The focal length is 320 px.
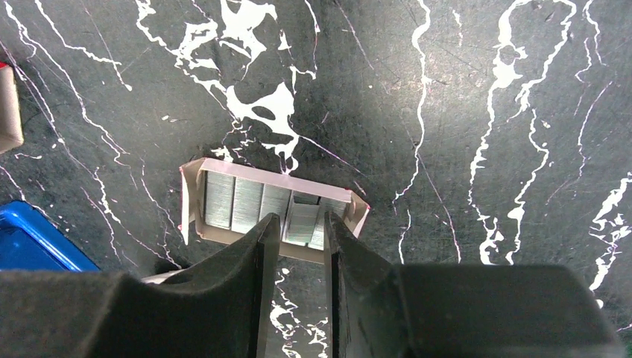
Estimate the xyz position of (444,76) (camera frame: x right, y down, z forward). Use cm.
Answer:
(4.8, -4.0, 12.1)

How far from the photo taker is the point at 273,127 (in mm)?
137

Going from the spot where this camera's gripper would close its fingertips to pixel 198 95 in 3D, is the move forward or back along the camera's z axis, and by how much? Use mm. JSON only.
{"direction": "back", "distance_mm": 18}

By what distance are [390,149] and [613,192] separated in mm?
104

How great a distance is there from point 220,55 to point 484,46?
9.7cm

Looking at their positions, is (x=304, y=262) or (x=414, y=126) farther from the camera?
(x=304, y=262)

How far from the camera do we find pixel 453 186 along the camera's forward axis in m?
0.15

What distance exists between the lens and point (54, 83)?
0.13 metres

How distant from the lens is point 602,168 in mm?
138

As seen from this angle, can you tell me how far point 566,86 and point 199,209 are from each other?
16.2cm

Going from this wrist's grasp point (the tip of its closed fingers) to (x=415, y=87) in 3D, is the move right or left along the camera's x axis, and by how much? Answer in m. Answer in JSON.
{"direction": "right", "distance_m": 0.046}

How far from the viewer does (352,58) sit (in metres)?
0.12

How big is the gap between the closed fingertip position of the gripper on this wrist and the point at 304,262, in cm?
4.2

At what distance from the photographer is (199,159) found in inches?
5.74

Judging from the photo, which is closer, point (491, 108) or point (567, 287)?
point (567, 287)

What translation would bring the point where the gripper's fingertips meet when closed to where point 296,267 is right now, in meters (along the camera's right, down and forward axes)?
(-0.004, 0.031, 0.034)

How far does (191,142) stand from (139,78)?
3.2 centimetres

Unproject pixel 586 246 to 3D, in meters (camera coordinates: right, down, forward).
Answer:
(0.137, 0.032, 0.162)

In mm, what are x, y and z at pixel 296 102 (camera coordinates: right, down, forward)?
(-8, -32, 131)

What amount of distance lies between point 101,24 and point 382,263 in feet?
0.43

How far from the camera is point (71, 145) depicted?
0.15 meters

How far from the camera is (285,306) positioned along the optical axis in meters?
0.20

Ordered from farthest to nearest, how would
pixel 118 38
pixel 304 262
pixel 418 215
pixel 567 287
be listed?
pixel 304 262 > pixel 418 215 > pixel 118 38 > pixel 567 287

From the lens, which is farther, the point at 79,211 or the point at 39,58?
the point at 79,211

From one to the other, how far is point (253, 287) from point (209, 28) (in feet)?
0.30

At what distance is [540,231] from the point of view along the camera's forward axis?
15.9 centimetres

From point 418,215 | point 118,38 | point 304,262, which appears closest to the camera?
point 118,38
